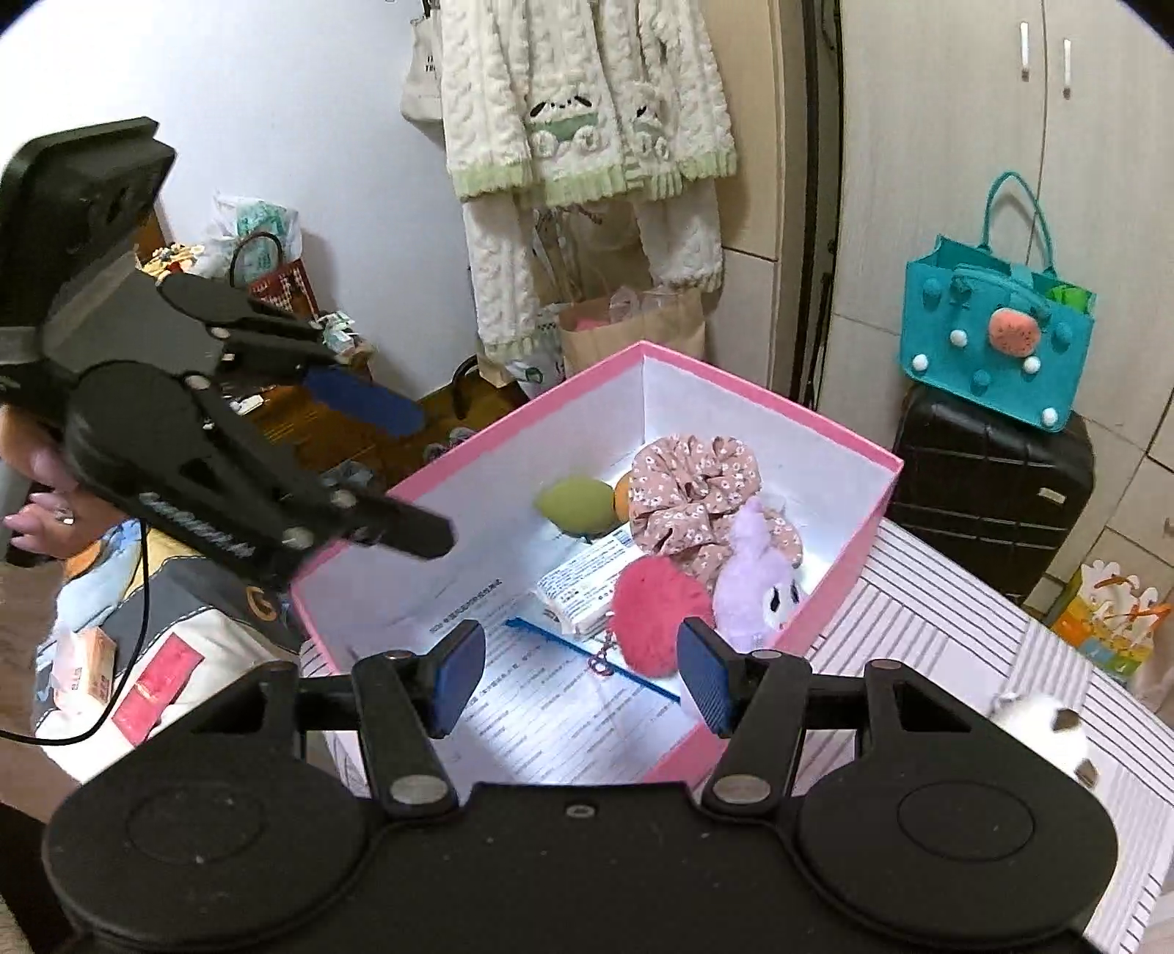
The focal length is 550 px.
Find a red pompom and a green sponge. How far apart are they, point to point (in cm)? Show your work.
Red pompom: at (657, 613), depth ~ 27.5 cm
Green sponge: at (577, 503), depth ~ 36.8 cm
Difference across the image ~ 7.1 cm
Depth difference = 36.8 - 27.5 = 9.3 cm
Straight-line distance = sqrt(difference across the image**2 + depth difference**2) = sqrt(7.1**2 + 9.3**2) = 11.7 cm
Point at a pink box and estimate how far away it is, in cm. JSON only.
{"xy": [872, 514], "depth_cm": 24.3}
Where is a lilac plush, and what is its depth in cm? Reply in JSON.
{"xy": [759, 588], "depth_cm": 26.9}
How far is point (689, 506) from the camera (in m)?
0.297
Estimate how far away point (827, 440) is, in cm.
29.3
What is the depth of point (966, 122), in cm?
50.5
